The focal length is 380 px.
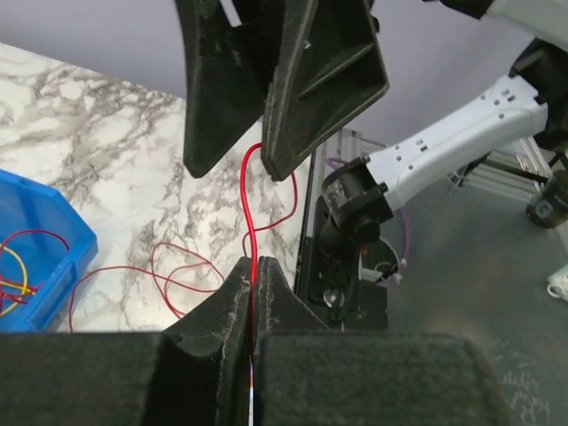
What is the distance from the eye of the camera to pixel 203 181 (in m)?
0.597

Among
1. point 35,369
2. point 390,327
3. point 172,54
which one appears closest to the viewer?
point 35,369

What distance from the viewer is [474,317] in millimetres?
563

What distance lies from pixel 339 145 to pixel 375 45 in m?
0.579

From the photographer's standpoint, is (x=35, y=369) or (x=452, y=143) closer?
(x=35, y=369)

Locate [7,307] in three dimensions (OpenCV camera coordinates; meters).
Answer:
(-0.291, 0.100, 0.394)

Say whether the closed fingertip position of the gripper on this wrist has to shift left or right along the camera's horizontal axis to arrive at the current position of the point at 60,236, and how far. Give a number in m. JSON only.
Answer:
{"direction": "left", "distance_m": 0.236}

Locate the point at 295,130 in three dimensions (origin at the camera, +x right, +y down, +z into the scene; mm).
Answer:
(5, -37, 170)

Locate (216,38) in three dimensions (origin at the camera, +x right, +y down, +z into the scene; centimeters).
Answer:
(-3.6, -9.4, 20.8)

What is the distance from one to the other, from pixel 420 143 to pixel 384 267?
20.4 centimetres

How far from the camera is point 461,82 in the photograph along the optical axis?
69.4cm

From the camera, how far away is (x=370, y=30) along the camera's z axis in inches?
6.99

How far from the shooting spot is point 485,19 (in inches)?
24.20

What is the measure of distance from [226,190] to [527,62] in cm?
41.7

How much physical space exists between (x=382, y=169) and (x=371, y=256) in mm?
169

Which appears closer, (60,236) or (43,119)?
(60,236)

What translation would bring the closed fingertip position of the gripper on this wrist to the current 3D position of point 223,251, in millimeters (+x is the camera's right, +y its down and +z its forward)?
(-73, 32, 374)

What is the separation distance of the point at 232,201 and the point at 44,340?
21.91 inches

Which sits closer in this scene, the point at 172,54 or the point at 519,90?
the point at 519,90

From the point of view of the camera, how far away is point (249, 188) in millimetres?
615

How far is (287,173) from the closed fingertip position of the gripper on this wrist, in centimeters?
4.4

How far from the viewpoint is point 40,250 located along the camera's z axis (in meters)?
0.444

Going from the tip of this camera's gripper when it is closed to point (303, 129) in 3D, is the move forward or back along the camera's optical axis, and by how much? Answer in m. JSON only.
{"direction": "forward", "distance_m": 0.026}

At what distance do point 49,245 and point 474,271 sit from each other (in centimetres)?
61.4

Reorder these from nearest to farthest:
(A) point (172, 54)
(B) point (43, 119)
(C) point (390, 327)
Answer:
(C) point (390, 327)
(B) point (43, 119)
(A) point (172, 54)

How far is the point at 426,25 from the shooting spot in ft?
2.071

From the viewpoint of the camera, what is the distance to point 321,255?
0.551 meters
